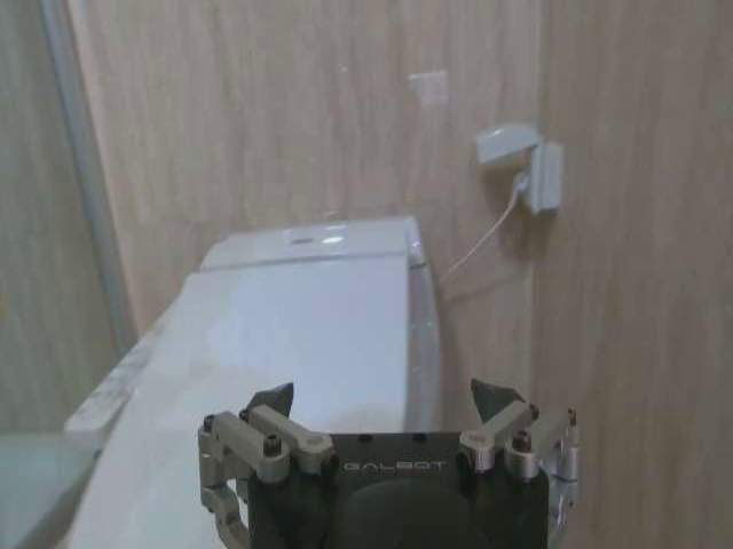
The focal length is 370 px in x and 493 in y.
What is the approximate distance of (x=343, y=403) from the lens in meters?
0.443

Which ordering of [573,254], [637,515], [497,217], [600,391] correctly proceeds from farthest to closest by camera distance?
1. [497,217]
2. [573,254]
3. [600,391]
4. [637,515]

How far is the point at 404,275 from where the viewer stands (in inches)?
22.74

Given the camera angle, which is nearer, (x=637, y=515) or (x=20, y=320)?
(x=637, y=515)

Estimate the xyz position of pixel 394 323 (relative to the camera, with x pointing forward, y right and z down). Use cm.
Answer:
(52.1, 3.8, 4.3)

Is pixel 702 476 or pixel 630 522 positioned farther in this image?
pixel 630 522

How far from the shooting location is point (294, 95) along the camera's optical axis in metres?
0.873

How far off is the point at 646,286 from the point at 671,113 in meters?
0.155

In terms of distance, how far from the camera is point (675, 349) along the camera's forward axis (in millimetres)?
412

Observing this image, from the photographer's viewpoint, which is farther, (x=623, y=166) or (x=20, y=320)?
(x=20, y=320)

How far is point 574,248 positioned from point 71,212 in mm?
1147

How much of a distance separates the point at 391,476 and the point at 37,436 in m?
1.121

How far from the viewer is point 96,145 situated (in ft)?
3.119

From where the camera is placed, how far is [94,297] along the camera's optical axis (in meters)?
0.986

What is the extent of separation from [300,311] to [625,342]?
465 millimetres

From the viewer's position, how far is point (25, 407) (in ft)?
2.744

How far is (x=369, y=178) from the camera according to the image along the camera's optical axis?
0.902m

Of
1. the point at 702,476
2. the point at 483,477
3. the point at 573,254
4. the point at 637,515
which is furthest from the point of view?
the point at 573,254

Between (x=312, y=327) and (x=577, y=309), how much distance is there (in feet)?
1.555

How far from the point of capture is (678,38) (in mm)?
396

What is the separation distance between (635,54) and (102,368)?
1.271m

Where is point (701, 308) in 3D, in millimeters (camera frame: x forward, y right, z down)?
(372, 340, 20)

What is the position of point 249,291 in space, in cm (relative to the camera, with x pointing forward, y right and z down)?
(61.2, -19.6, 1.1)
